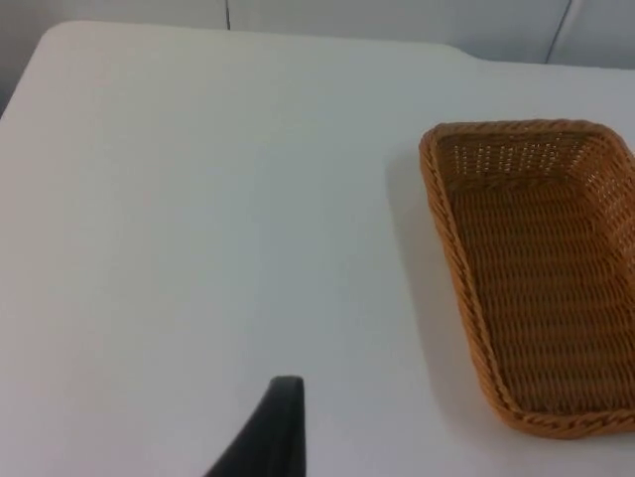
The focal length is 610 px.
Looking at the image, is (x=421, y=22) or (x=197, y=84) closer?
(x=197, y=84)

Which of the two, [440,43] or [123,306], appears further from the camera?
[440,43]

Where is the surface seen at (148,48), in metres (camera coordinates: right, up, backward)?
(-0.199, 0.231, -0.706)

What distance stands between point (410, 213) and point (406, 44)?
27.0 cm

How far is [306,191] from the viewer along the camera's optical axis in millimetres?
589

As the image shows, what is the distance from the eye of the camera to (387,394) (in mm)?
468

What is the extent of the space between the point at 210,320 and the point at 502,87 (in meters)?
0.436

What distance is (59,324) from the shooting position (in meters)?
0.486

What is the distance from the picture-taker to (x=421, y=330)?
1.651 ft

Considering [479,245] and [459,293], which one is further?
[479,245]

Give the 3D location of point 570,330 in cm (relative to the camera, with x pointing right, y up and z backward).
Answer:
(20.3, -6.6, -50.0)

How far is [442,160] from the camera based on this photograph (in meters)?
0.564

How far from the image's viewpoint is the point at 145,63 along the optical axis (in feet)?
2.262

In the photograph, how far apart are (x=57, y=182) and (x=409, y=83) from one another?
389 mm

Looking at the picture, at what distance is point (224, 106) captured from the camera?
0.654 m

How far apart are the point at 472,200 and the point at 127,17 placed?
46.1cm

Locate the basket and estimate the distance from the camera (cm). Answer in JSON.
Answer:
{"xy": [536, 288], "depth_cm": 52.3}

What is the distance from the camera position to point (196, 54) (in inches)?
27.77
